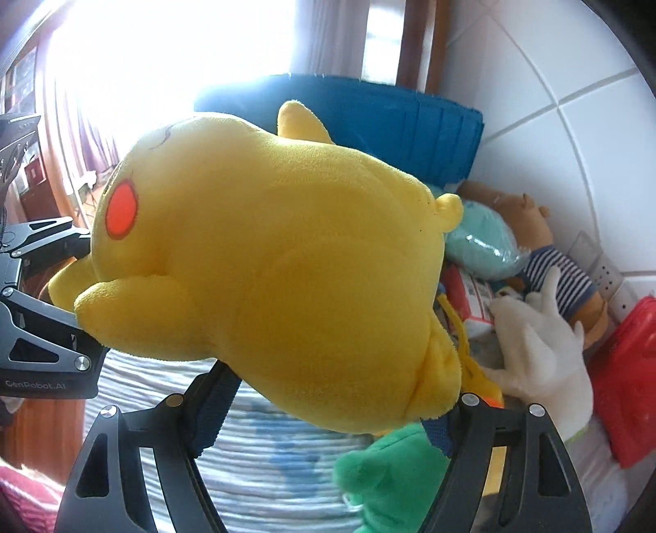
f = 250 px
What distance separates the spot at pixel [418, 121] from the camera? Roughly is fine.
approx. 378mm
What distance separates the spot at pixel [150, 288] from the camera? Roughly is fine.
approx. 65mm
What distance separates the spot at pixel [462, 413] from the camera? Roughly is fine.
approx. 73mm
